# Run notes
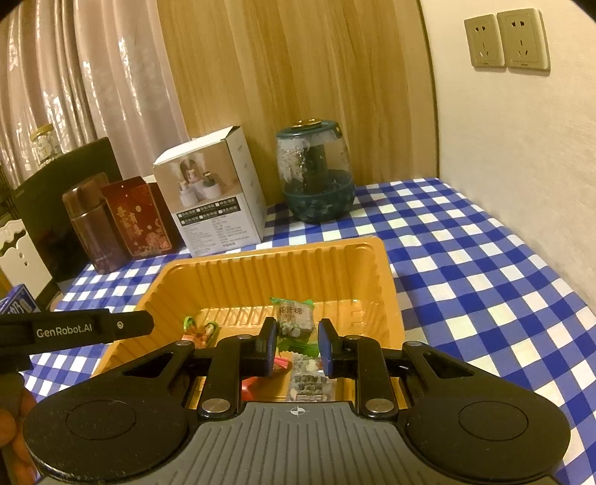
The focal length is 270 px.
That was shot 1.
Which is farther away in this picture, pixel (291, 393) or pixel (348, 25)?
pixel (348, 25)
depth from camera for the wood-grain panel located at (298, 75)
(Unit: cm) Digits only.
44.0
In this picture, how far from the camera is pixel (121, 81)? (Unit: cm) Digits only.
103.2
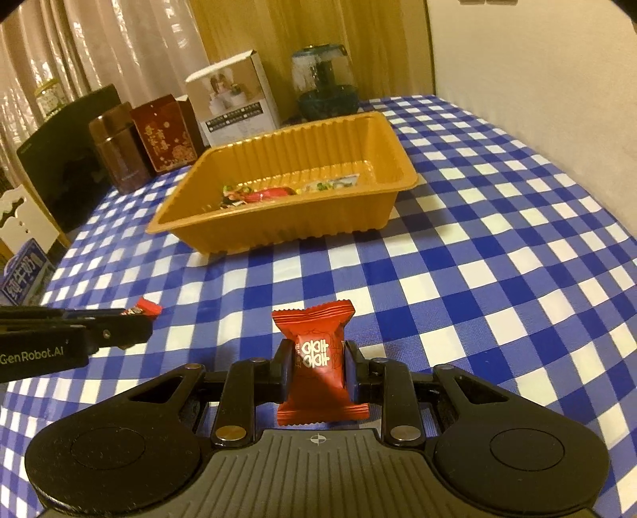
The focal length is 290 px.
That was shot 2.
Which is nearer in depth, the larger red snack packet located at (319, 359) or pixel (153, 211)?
larger red snack packet located at (319, 359)
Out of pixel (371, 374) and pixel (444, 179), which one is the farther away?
pixel (444, 179)
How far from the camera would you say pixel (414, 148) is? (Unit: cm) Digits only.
41.2
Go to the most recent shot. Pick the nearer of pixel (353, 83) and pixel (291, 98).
pixel (353, 83)
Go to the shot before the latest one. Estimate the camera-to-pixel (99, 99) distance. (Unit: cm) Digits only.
104.6
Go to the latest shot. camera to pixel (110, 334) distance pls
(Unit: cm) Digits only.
13.7
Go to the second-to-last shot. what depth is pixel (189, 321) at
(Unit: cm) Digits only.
30.9
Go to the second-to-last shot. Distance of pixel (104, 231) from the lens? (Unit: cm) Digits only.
46.7
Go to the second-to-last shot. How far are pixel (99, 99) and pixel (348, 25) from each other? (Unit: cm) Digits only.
141.7
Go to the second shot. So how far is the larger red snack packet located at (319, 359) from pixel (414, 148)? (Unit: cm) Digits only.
39.5
